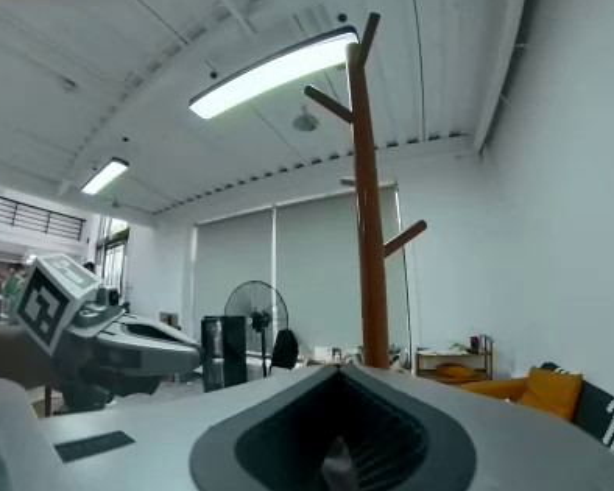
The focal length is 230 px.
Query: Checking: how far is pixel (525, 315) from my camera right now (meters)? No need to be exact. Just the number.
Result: 1.4
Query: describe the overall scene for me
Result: It's an indoor room with pale walls and a high white ceiling, seen through a wide-angle camera. A wooden coat stand rises in the middle, with a fan and large covered windows behind it and a sofa off to the right. On the left there's another gripper-like device with a black and white marker block on it.
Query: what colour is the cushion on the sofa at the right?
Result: The cushion is orange.
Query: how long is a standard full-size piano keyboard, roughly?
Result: A full 88-key piano keyboard is about 1.2 metres long.
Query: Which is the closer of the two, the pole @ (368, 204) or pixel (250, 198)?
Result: pole @ (368, 204)
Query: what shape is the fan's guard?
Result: Round.
